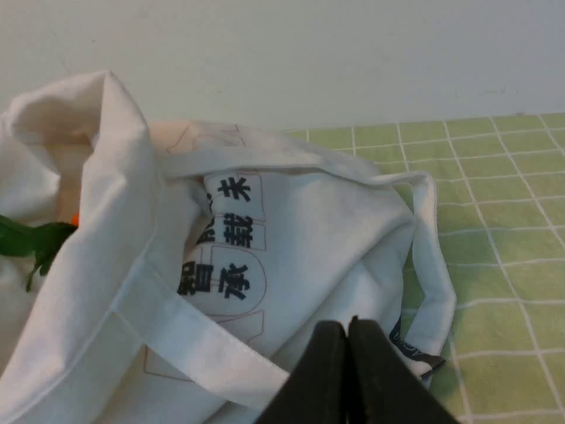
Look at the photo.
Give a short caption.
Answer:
Cloth bags on a green checked surface
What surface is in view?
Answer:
It is a green surface with a grid of pale lines.
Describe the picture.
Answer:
Off-white cloth bags, one printed with dark Chinese characters, lie on a green surface with pale grid lines, with something green and orange at the left and a dark gripper at the bottom.
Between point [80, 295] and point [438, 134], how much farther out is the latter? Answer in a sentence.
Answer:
Relative to point [80, 295], point [438, 134] is further back by 34.5 centimetres.
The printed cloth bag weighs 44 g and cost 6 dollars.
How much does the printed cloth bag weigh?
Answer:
The printed cloth bag weighs 44 g.
